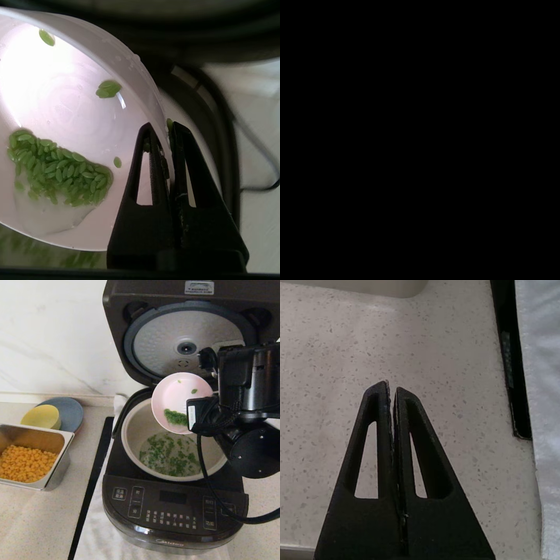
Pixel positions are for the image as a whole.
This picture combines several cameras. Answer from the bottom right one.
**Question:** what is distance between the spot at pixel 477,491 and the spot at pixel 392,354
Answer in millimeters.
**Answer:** Approximately 155 mm.

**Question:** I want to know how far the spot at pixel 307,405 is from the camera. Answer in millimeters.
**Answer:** Somewhere near 311 mm.

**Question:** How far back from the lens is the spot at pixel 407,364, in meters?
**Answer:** 0.349 m from the camera.

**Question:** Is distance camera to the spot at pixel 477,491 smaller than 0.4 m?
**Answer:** yep

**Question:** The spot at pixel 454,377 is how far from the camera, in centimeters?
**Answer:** About 35.0 cm from the camera.

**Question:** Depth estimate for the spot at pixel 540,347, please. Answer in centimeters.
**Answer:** Around 37.2 cm.

